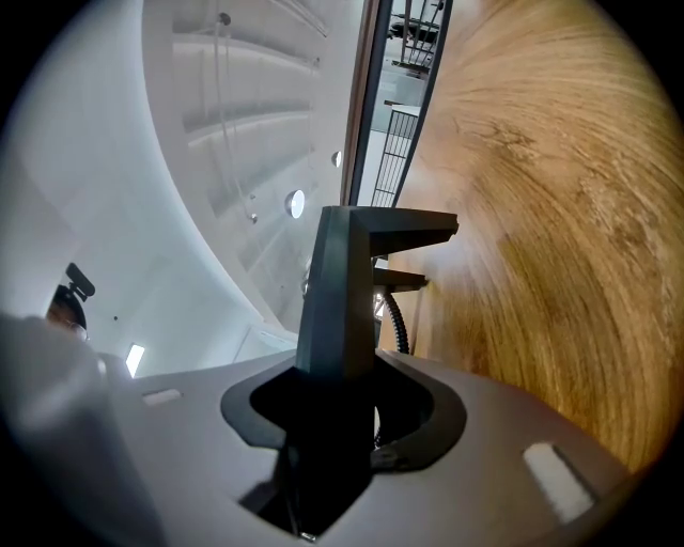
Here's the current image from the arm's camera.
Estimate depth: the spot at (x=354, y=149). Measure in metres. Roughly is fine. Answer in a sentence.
It's roughly 0.52 metres from the lens.
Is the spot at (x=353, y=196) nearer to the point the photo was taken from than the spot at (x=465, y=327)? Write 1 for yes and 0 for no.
0
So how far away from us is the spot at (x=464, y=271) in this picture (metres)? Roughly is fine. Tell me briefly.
Estimated at 0.13 metres.
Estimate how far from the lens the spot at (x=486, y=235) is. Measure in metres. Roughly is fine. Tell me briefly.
0.11 metres or so.
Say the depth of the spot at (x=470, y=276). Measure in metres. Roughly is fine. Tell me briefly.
Roughly 0.12 metres from the viewpoint.
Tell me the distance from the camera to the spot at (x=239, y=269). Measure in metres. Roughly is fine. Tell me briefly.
Roughly 1.85 metres.
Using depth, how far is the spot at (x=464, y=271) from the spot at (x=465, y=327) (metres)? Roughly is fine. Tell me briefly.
Straight line: 0.05 metres.
